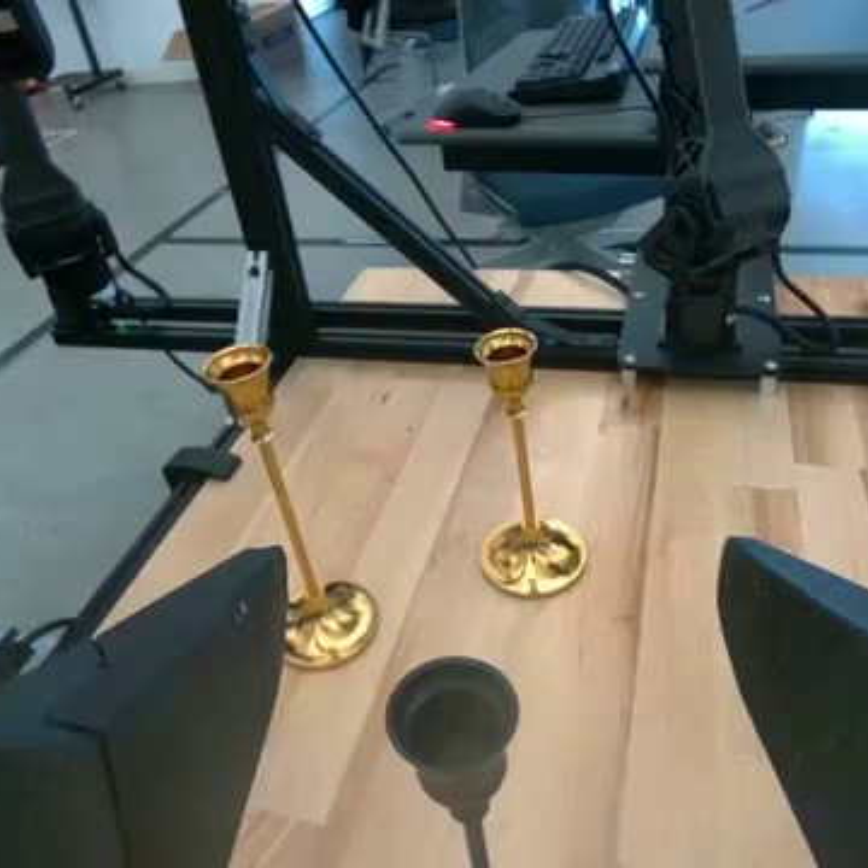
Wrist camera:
Question: Please estimate the fingertips' distance from the lone black cup at [454, 714]. Give it in centimeters.
Answer: 10.4 centimeters.

